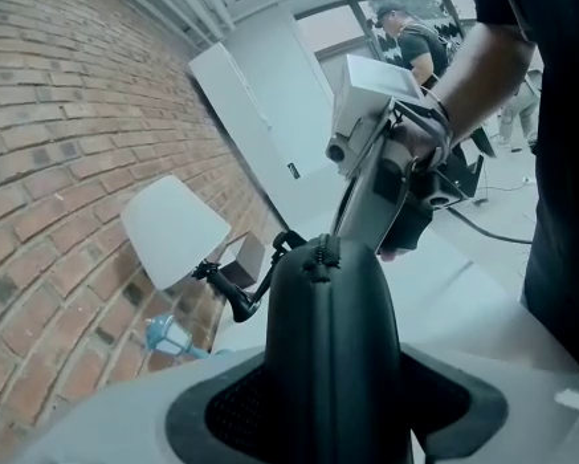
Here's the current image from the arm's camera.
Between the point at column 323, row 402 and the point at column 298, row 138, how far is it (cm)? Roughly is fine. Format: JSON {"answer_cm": 261}
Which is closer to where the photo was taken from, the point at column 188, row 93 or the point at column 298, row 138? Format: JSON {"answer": "point at column 188, row 93"}
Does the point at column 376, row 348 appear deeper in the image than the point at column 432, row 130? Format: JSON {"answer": false}
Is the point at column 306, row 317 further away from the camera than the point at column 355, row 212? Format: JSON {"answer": false}
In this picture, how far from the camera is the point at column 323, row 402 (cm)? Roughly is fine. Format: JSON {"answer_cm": 6}
